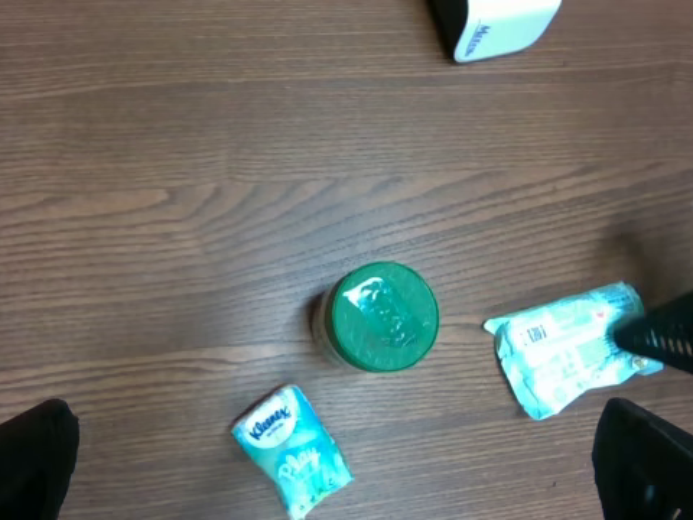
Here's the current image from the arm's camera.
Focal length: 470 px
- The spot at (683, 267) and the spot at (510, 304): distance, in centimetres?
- roughly 17.2 cm
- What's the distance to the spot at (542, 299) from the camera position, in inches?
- The spot at (542, 299) sits about 15.5 in away.
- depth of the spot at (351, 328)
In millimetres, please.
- Depth: 268 mm.
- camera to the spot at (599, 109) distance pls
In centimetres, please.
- It's roughly 44.4 cm from the lens.
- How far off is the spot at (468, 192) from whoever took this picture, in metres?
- I'd say 0.399 m.
